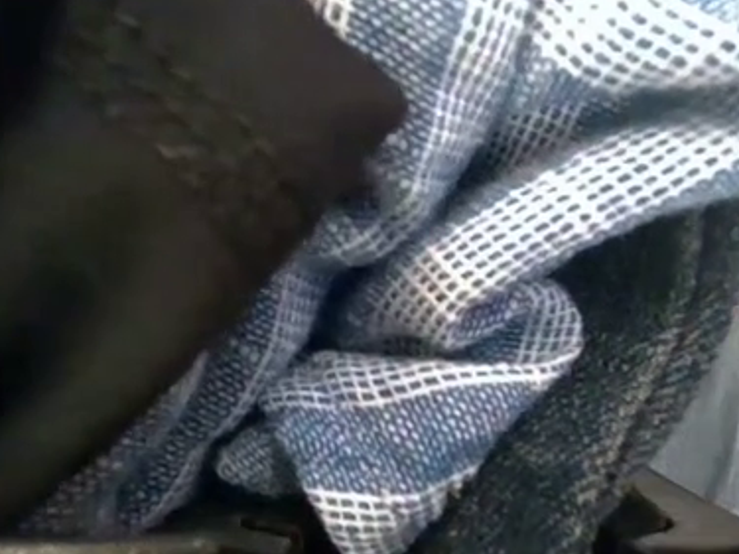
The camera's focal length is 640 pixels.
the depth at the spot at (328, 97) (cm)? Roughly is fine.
6 centimeters
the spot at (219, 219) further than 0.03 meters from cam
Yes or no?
yes
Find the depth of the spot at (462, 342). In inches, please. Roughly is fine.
3 inches
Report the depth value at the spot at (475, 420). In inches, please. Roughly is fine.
3 inches
